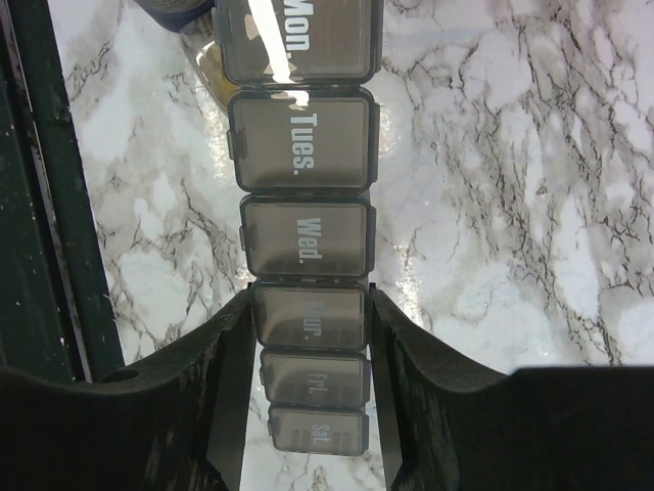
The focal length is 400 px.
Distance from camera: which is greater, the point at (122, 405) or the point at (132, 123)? Between the point at (122, 405) and the point at (132, 123), the more distant from the lens is the point at (132, 123).
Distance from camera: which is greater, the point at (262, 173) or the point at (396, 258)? Between the point at (262, 173) and the point at (396, 258), the more distant from the lens is the point at (396, 258).
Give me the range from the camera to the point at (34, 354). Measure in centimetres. The distance between the camera and the point at (34, 354) comes out to 26.1 cm.
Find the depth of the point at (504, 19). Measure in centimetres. In this image, the depth of the point at (504, 19) is roughly 22.8 cm.
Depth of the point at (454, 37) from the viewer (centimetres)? The distance between the lens and the point at (454, 37) is 23.0 cm.
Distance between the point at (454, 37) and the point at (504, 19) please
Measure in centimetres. Measured point to point, the point at (454, 37) and the point at (504, 19) are 3.0 cm apart.
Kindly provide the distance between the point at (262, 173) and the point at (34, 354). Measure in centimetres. The Euclidean distance from the point at (262, 173) to the point at (34, 354) measures 24.7 cm.
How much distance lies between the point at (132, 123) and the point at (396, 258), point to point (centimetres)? From the point at (132, 123) to the point at (396, 258) it is 18.0 cm.
